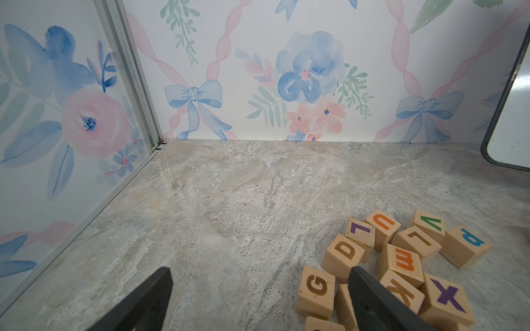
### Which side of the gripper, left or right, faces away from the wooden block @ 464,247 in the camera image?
left

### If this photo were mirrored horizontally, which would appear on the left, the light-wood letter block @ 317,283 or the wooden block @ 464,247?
the wooden block

